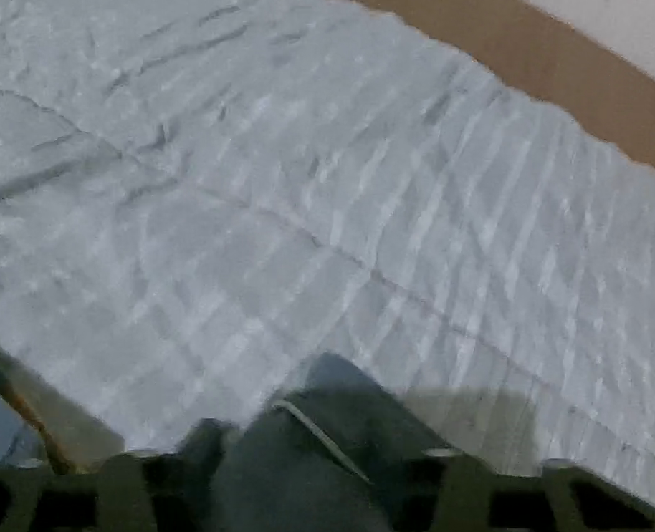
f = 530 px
Question: Which object lies further away from the lens, the spot at pixel (11, 129) or the spot at pixel (135, 44)?
Answer: the spot at pixel (135, 44)

Question: Farther one, the spot at pixel (332, 478) or the spot at pixel (213, 216)?
Answer: the spot at pixel (213, 216)

Question: Along the viewing direction, how far away is the spot at pixel (367, 65) in meters?
Answer: 0.358 m

Question: Depth to the spot at pixel (54, 165), please. [meters]
Answer: 0.232 m

Question: In three-dimensional space, how far apart are the spot at pixel (332, 478) and the spot at pixel (213, 216) in meters?
Answer: 0.135 m

